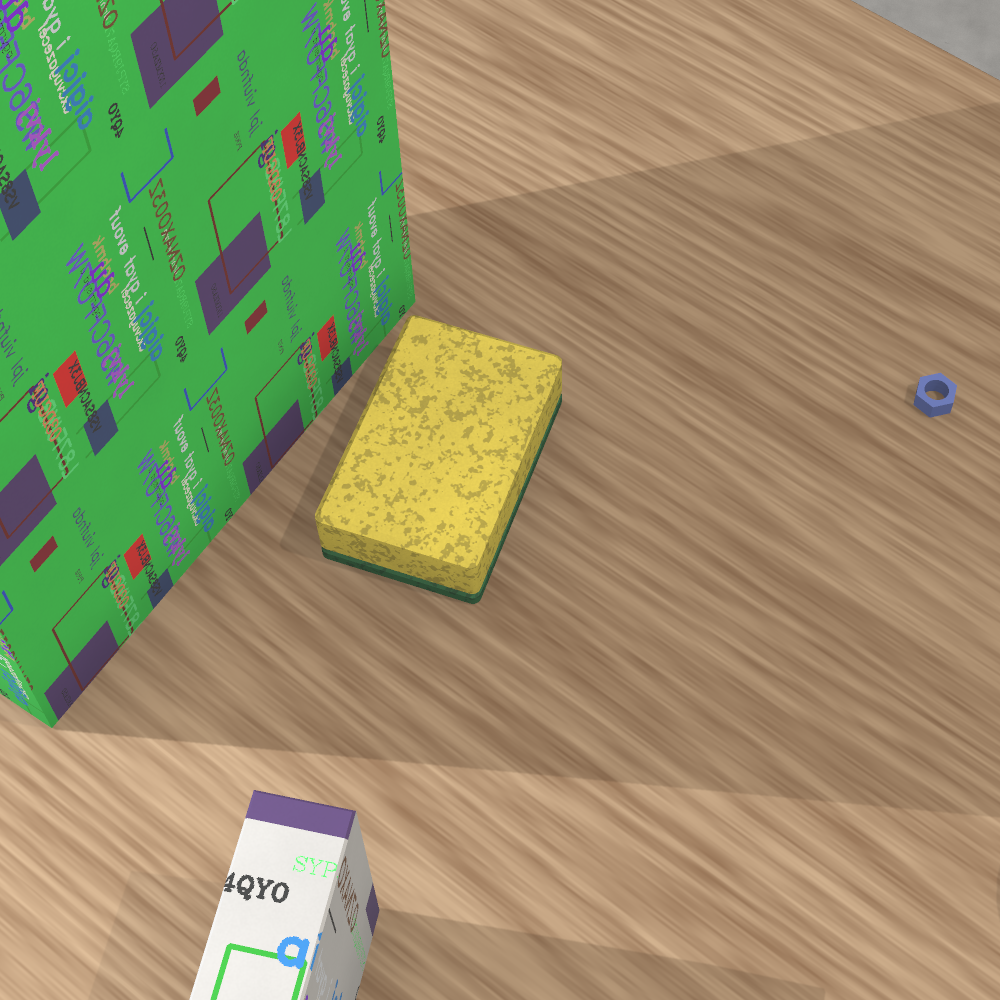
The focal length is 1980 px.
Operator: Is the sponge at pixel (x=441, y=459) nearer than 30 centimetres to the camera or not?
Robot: nope
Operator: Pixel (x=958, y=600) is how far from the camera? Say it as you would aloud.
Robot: sixty-four centimetres
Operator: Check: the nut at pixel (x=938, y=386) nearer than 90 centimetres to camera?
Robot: yep
